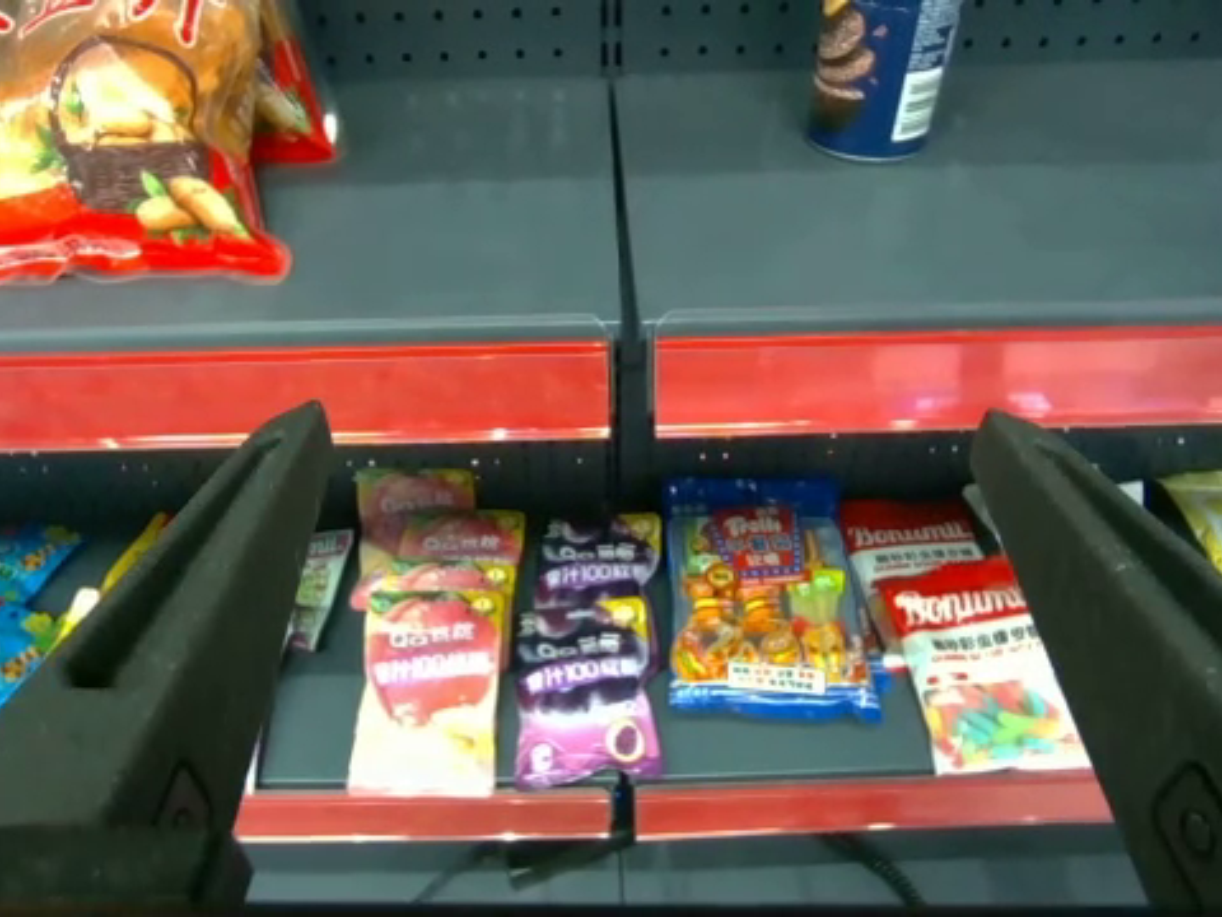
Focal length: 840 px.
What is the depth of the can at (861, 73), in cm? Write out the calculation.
Physical size ≈ 6.2 cm
Endpoints: (817, 68), (941, 84)
Size in the image = √((941 - 817)² + (84 - 68)²) = 125 px
Depth = focal length × physical size / size in the image = 840 × 6.2 / 125 = 41.7 cm
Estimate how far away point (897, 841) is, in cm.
97.3
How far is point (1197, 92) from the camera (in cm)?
49.7
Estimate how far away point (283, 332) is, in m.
0.34
